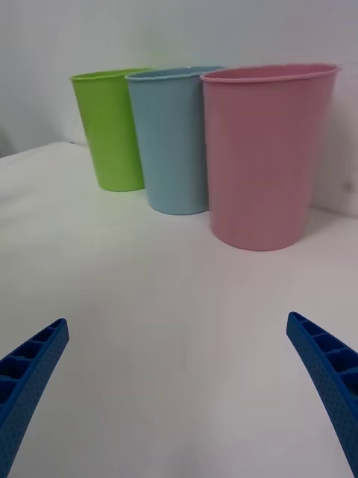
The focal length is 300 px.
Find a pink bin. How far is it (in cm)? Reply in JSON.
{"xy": [262, 142], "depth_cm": 33.8}
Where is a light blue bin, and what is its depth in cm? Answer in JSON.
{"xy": [168, 115], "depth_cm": 43.1}
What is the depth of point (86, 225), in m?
0.528
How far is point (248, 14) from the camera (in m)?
0.439
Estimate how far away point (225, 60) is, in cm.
49.8
